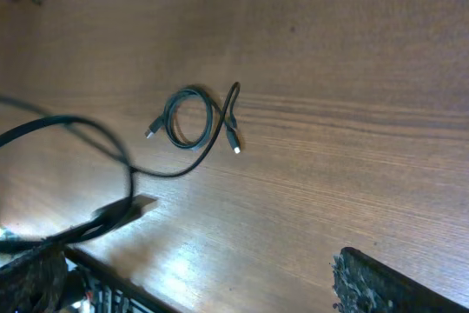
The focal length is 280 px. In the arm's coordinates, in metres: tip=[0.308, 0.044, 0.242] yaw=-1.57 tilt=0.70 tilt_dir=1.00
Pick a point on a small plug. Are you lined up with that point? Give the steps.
Small plug: at (232, 134)
Spot straight below the gripper: (340, 176)
Offset right in the image ≈ -0.131 m
Offset up in the image ≈ 0.044 m
Image right, in the arm's axes = (cos(yaw), sin(yaw)) = (cos(-1.57), sin(-1.57)) = (0.001, -1.000)
Image up, in the arm's axes = (-sin(yaw), cos(yaw)) = (1.000, 0.001)
Move = offset right × image right + offset up × image up = -0.131 × (0.001, -1.000) + 0.044 × (1.000, 0.001) = (0.044, 0.131) m
New position = tip + move = (0.308, 0.044) + (0.044, 0.131) = (0.352, 0.175) m
Distance to move = √(0.044² + 0.131²) = 0.138 m
Lined up (within 0.02 m)? 0.138 ≥ 0.02, so no
